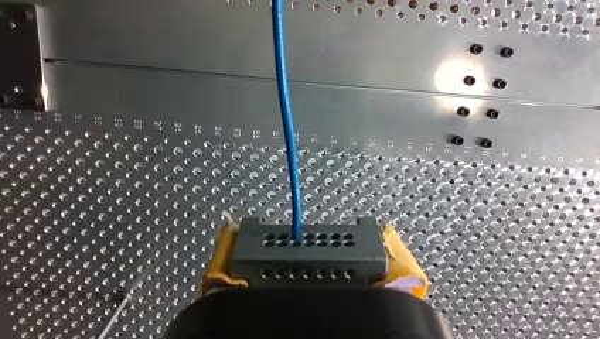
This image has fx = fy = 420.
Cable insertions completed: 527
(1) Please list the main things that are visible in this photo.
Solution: The photo shows a blue cable, a grey block with rows of holes, yellow-orange pieces on either side of it, a black rounded part and a perforated surface.
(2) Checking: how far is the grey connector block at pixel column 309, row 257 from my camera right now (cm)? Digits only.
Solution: 10.8
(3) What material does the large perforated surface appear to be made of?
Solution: It appears to be made of metal.
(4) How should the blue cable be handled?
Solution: Gently, without sharp bends or hard pulling.
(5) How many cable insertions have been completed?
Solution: 527 cable insertions.
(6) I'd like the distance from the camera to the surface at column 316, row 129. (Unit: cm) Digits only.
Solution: 43.7
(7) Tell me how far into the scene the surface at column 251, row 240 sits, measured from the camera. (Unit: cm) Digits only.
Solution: 11.5
